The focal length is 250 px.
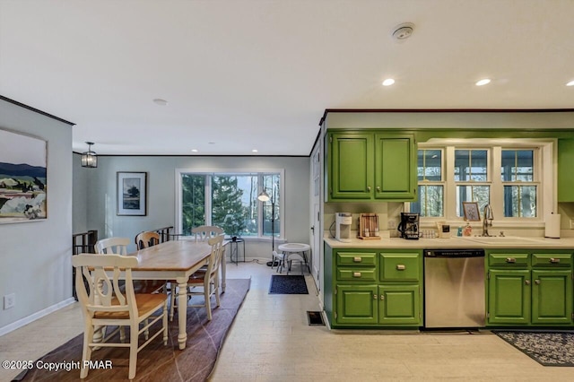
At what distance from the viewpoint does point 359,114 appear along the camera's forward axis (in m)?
3.05

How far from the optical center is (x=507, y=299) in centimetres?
268

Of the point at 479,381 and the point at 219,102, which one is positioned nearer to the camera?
the point at 479,381

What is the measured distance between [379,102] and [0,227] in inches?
169

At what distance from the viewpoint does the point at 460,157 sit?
10.8 ft

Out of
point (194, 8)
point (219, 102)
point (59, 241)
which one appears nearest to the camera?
point (194, 8)

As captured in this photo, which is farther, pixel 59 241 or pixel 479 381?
pixel 59 241

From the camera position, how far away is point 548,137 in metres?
3.02

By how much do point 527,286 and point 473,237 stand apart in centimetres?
69

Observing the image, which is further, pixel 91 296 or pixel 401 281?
pixel 401 281

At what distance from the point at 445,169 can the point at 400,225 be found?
95 centimetres

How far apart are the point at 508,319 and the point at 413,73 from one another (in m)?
2.73

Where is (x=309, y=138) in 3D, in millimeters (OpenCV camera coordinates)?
(391, -897, 4340)

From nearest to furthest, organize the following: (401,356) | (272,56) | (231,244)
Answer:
(272,56) → (401,356) → (231,244)

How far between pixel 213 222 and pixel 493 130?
5.48 metres

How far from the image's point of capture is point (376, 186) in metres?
3.00

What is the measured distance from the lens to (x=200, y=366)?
214 centimetres

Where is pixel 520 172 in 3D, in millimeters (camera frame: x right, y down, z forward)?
(3005, -237, 3264)

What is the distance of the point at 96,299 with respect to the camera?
2201mm

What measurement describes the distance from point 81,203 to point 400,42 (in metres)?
6.73

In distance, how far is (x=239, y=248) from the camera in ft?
19.9

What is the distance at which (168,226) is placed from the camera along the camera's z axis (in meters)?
5.84

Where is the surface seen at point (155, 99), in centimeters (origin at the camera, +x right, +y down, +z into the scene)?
(-141, -98, 273)
